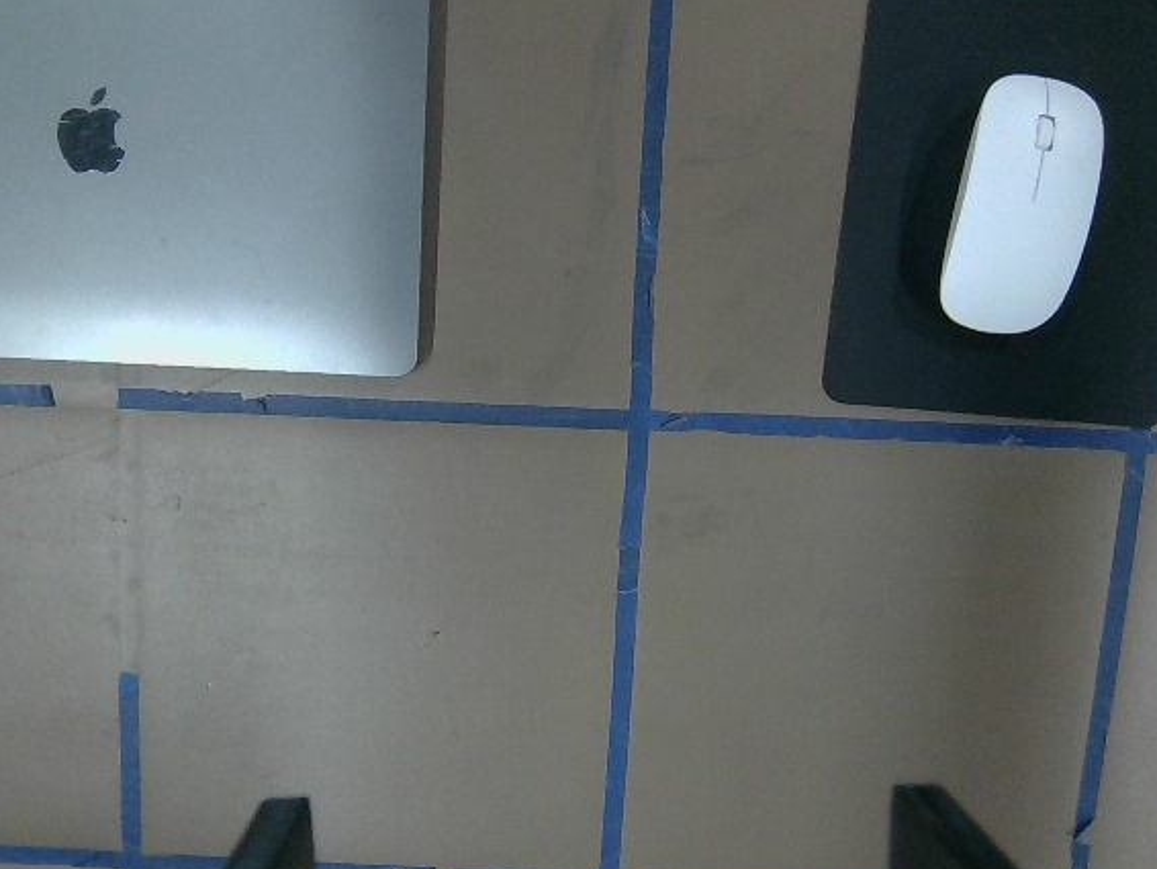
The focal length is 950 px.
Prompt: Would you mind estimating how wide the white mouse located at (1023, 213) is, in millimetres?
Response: 59 millimetres

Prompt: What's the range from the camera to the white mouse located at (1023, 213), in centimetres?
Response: 41.3 centimetres

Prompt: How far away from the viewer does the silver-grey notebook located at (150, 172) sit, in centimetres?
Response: 43.4 centimetres

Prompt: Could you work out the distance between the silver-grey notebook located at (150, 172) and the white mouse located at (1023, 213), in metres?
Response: 0.390 metres

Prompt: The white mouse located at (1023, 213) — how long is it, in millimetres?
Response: 111 millimetres

